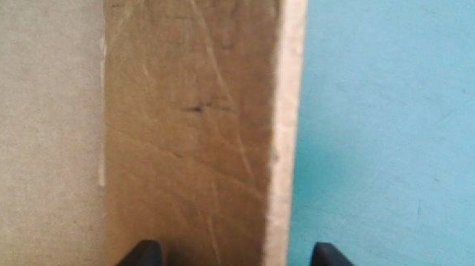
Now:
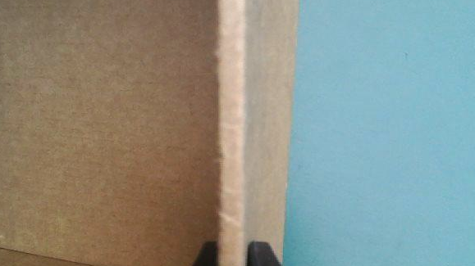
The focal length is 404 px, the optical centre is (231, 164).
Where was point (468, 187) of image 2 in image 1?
out of view
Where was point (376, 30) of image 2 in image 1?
out of view
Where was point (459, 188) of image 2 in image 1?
out of view
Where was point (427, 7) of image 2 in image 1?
out of view
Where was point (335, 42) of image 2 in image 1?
out of view
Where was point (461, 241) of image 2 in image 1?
out of view
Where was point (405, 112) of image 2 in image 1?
out of view
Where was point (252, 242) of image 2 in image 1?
on the gripper
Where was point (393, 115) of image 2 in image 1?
out of view
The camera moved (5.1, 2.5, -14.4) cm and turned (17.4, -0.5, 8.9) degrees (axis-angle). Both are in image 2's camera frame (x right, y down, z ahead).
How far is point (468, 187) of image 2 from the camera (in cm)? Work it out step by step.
In image 1: out of view, so can't triangulate
Estimated depth ≈ 30.5 cm
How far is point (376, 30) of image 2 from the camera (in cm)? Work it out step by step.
In image 1: out of view, so can't triangulate
Estimated depth ≈ 31.7 cm
